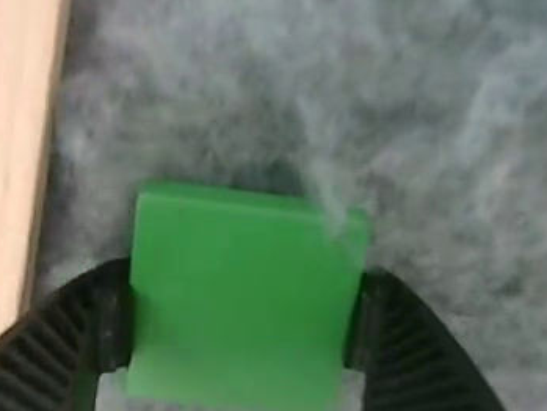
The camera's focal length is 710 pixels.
[request] I'm about to grab the green square. How wide is it (mm)?
[reply] 35 mm.
[request] Distance of the green square from the lens (mm)?
[reply] 114 mm.
